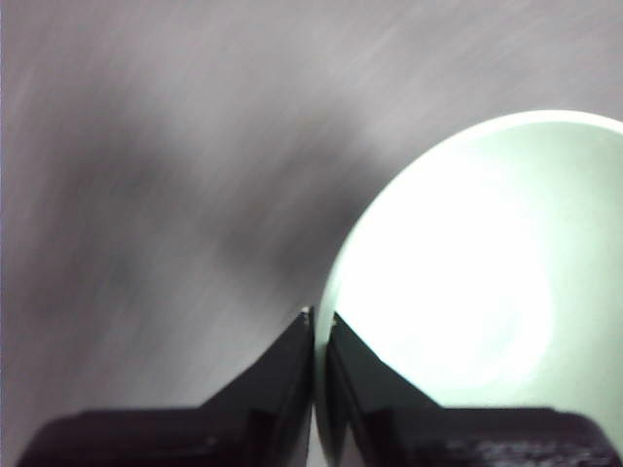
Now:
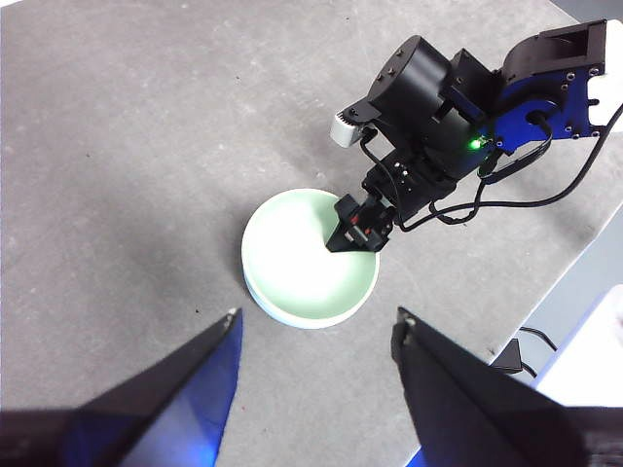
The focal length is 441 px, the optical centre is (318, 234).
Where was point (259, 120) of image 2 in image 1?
[407, 44]
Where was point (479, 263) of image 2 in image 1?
out of view
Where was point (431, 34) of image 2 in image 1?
out of view
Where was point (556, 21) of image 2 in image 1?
out of view
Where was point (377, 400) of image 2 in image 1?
out of view
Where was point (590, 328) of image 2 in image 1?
out of view
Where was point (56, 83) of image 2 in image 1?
out of view
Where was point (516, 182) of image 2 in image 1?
out of view
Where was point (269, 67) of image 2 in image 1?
out of view
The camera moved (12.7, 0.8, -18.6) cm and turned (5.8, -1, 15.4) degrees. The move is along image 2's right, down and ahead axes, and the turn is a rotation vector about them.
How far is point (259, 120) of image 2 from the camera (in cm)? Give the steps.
Same point in image 1: (407, 44)
Lens distortion: small
Corrected for the turn = (407, 44) rotated by (-5.8, 1, -15.4) degrees = (365, 77)
Shift in x = 365 - 259 = 106 px
Pixels from centre = 365 - 318 = 47 px
Depth = (focal length * move right - pixels from centre * move ahead) / shift = (441 * 12.7 - 47 * (-18.6)) / 106 = (5600.7 - (-874.2)) / 106 = 6474.9 / 106 = 61.1 cm
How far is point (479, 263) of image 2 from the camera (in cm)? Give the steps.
Same point in image 1: out of view, so can't triangulate
Estimated depth ~ 56.0 cm
